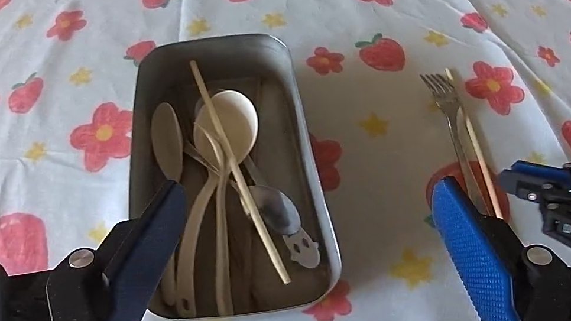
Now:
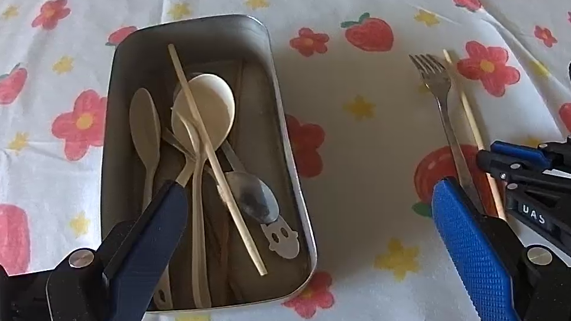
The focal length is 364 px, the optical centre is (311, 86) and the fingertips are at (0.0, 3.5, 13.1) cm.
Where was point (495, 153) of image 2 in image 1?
[519, 173]
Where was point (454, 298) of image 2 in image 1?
[464, 304]
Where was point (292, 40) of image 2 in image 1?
[309, 59]
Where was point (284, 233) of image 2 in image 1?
[305, 244]
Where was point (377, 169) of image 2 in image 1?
[391, 183]
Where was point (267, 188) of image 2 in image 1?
[289, 201]
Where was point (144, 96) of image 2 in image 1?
[167, 111]
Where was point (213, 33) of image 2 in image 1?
[234, 51]
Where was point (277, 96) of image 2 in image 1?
[298, 113]
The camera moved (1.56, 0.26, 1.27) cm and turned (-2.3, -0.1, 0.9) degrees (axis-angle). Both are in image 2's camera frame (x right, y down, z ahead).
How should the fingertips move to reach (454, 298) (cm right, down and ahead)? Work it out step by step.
In image 1: (464, 304)
Lens distortion: too large to triangulate
Estimated depth ≈ 20.7 cm
Right of the camera ≈ 10.0 cm
Down from the camera ≈ 14.7 cm
From the fingertips = (right, down, depth) − fingertips = (10.0, 14.7, 20.7) − (0.0, 3.5, 13.1) = (10.0, 11.2, 7.6) cm
Between the fingers? no
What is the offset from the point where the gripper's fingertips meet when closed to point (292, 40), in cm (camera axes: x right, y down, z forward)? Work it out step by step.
In image 1: (309, 59)
Lens distortion: small
Without the rotation = (309, 59) rotated by (2.3, 0.1, -0.9) degrees = (309, 44)
Disparity in x = 309 − 292 = 17 px
Pixels from centre = 309 − 311 = -2 px
Depth = (focal length × move right − pixels from centre × move ahead) / disparity = (364 × 1.56 − (-2) × 1.27) / 17 = (567.84 − (-2.54)) / 17 = 570.38 / 17 = 33.6 cm
Right of the camera = (x − centre x) × depth / focal length = (292 − 311) × 33.6 / 364 = -1.8 cm
Down from the camera = (y − centre y) × depth / focal length = (40 − 86) × 33.6 / 364 = -4.2 cm
From the fingertips = (right, down, depth) − fingertips = (-1.8, -4.2, 33.6) − (0.0, 3.5, 13.1) = (-1.8, -7.7, 20.5) cm
Between the fingers? no
